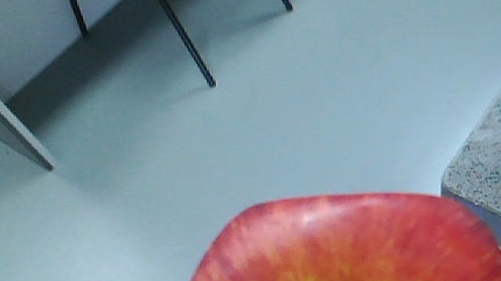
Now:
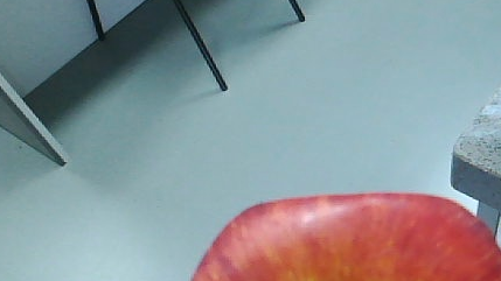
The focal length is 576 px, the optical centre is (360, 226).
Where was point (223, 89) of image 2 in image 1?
[211, 85]
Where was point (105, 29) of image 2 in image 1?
[89, 27]
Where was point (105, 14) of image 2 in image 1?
[88, 11]
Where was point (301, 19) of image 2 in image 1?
[289, 9]
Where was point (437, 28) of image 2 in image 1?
[428, 15]
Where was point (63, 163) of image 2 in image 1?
[51, 168]
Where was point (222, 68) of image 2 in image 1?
[209, 63]
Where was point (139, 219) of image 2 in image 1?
[130, 223]
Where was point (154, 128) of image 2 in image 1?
[142, 129]
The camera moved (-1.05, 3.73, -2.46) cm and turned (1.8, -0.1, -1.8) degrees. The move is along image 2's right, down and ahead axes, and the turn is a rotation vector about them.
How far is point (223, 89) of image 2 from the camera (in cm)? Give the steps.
In image 1: (211, 85)
Lens distortion: small
Corrected for the turn = (211, 85) rotated by (-1.8, 0.1, 1.8) degrees = (217, 100)
Shift in y = 100 - 89 = 11 px
Pixels from centre = 100 - 226 = -126 px
Depth = (focal length × move down - pixels from centre × move ahead) / shift = (576 × 3.73 - (-126) × (-2.46)) / 11 = (2148.48 - 309.96) / 11 = 1838.52 / 11 = 167.1 cm
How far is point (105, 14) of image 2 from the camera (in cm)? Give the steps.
In image 1: (88, 11)
Lens distortion: small
Corrected for the turn = (88, 11) rotated by (-1.8, 0.1, 1.8) degrees = (99, 23)
Shift in y = 23 - 14 = 9 px, too small to triangulate
Estimated depth ≈ 181.1 cm
